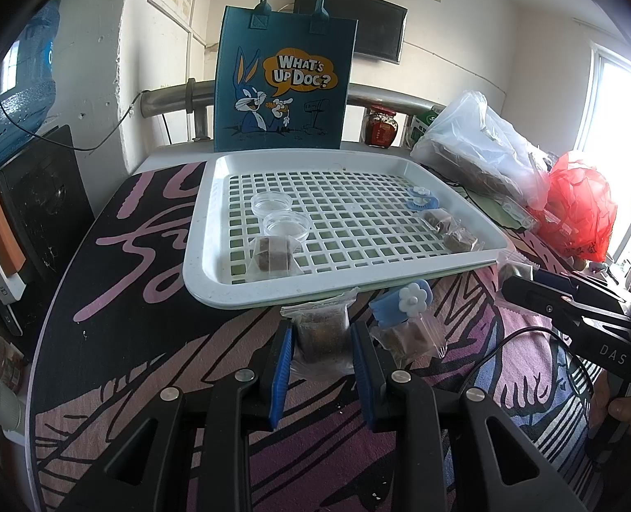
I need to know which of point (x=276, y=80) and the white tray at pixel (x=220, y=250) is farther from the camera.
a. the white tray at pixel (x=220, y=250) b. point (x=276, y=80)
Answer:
b.
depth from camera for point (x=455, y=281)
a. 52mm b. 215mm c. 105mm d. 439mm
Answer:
b.
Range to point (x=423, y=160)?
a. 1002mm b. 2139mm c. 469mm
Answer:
c.
